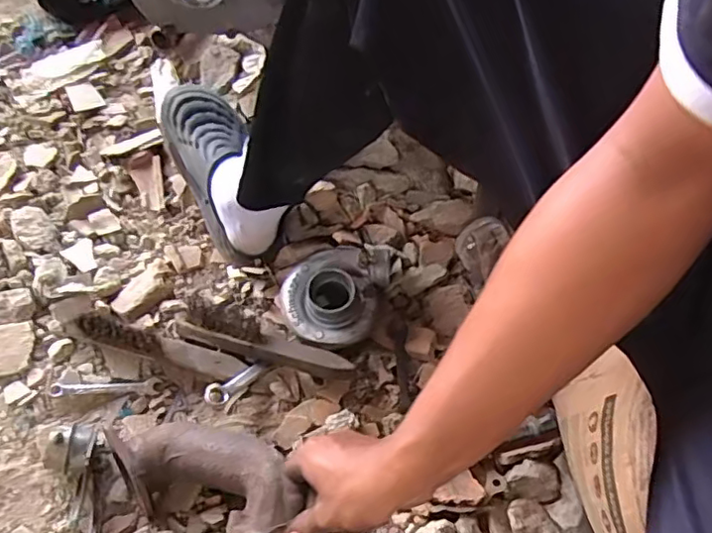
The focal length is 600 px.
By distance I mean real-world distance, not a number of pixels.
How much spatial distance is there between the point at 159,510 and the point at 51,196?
0.47 meters

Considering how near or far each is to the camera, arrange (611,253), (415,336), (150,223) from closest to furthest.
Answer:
(611,253)
(415,336)
(150,223)

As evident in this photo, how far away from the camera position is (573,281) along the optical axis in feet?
1.13

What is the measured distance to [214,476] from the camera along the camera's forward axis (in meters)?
0.61

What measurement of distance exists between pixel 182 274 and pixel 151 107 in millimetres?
317

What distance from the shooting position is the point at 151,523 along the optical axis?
62.9 centimetres

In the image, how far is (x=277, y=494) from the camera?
0.57 meters

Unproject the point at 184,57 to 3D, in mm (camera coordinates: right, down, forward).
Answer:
(-276, -335, 966)

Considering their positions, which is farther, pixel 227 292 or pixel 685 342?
pixel 227 292

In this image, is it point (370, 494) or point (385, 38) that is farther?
point (385, 38)

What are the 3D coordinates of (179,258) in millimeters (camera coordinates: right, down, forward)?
(-241, -11, 807)

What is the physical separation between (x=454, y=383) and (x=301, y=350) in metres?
0.35

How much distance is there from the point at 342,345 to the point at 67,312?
34.6 centimetres

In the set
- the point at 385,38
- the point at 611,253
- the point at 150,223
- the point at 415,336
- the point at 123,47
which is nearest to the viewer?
the point at 611,253

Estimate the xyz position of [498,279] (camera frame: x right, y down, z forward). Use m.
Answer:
(0.087, 0.009, 0.370)

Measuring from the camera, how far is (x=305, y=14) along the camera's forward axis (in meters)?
0.52

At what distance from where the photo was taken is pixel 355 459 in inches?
16.86

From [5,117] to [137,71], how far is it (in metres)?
0.21

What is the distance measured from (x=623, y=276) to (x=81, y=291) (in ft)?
2.11

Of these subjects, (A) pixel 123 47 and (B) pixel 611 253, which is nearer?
(B) pixel 611 253

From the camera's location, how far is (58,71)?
94.2 centimetres

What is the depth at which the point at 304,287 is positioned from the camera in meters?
0.75

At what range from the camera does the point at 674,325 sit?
1.337ft
